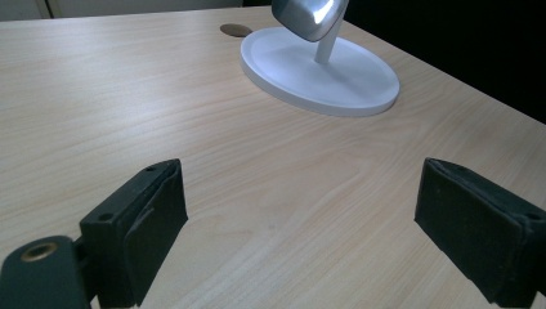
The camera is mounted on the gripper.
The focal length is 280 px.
Query: the surface at x=366, y=89 vs the surface at x=233, y=243, which is further away
Return JSON.
Result: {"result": "surface at x=366, y=89"}
Query: Tell me: the surface at x=14, y=107 or the surface at x=25, y=178, which is nearer the camera? Return JSON.
Result: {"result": "surface at x=25, y=178"}
Query: camera distance: the surface at x=27, y=155 less than the surface at x=196, y=252? Return JSON.
Result: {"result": false}
Query: Is the surface at x=353, y=80 less than 200 mm out from the lens? Return JSON.
Result: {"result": false}
